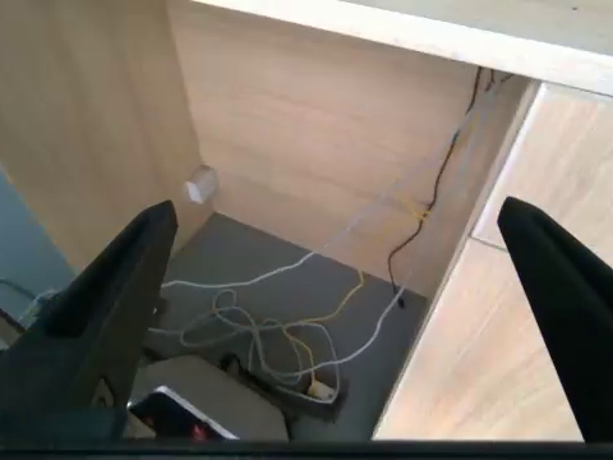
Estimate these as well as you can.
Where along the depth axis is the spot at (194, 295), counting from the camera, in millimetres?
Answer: 1215
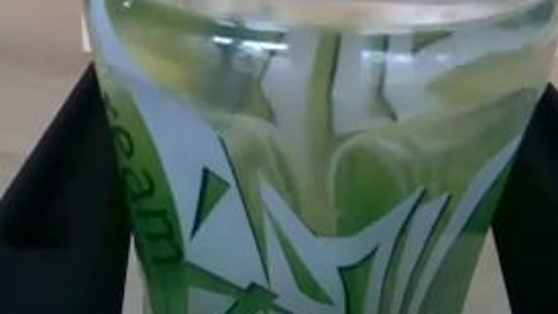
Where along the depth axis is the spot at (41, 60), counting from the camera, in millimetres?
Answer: 408
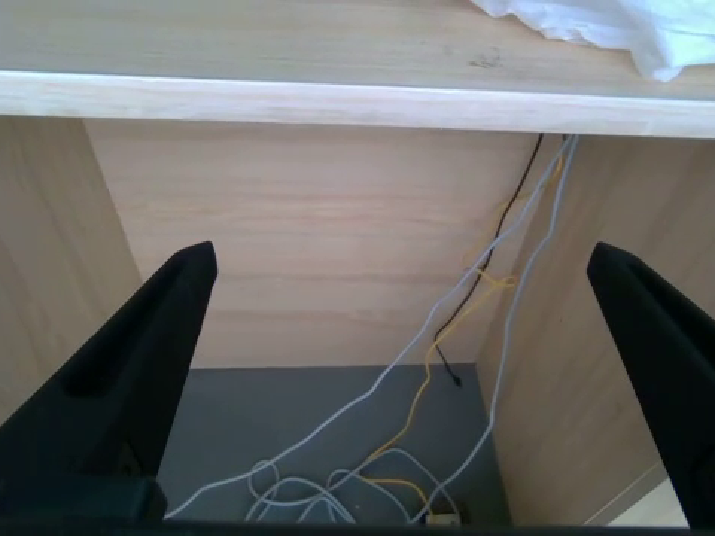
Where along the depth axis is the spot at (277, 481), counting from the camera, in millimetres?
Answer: 998
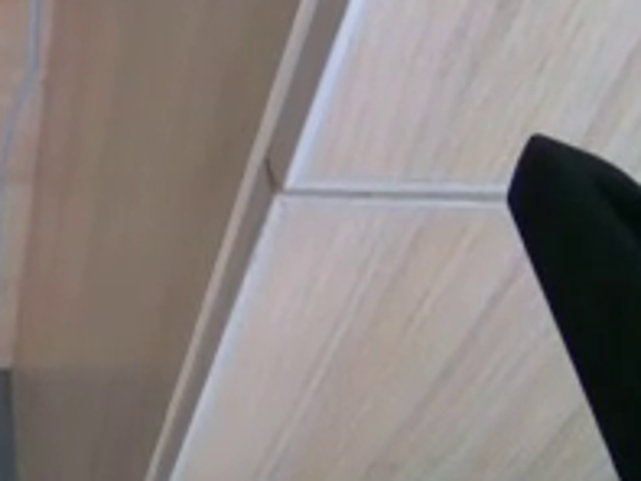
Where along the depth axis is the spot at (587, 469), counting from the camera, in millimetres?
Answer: 569
